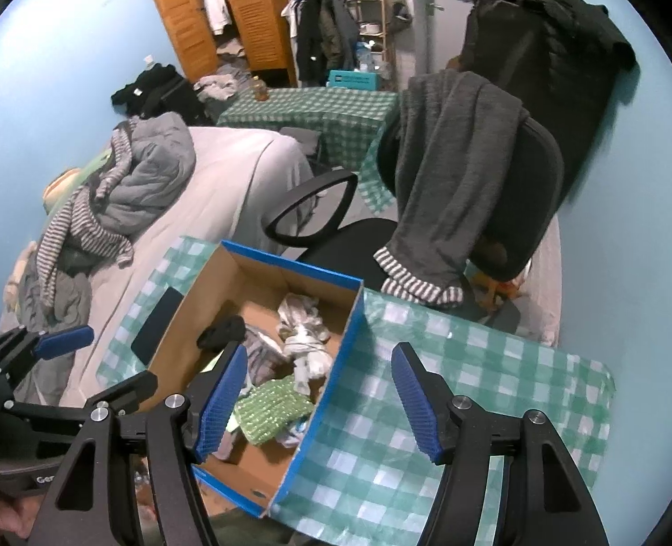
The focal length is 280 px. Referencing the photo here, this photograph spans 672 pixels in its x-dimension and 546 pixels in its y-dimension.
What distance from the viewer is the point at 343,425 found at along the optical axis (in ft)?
1.116

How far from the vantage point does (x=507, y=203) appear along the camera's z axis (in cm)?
47.0

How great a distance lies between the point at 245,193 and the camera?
3.298 feet

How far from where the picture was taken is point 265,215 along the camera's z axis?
2.136 feet

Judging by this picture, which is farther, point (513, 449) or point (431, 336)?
point (431, 336)

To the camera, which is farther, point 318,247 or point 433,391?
point 318,247

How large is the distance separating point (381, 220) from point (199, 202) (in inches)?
27.56

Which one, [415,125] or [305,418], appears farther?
[415,125]

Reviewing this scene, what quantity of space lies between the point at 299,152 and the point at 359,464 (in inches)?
49.42

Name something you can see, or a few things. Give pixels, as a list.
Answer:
- checked tablecloth [465,391]

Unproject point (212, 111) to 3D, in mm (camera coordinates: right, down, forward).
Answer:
(-895, -1210, 1649)

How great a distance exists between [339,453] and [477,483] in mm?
333

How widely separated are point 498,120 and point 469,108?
0.064 meters

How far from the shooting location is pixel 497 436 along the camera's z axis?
0.228 feet

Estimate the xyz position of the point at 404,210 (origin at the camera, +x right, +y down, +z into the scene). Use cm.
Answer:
(17.7, -15.9, 68.3)

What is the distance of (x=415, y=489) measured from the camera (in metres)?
0.280

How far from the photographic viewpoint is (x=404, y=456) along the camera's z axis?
308 millimetres

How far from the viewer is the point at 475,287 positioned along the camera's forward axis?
2.850ft
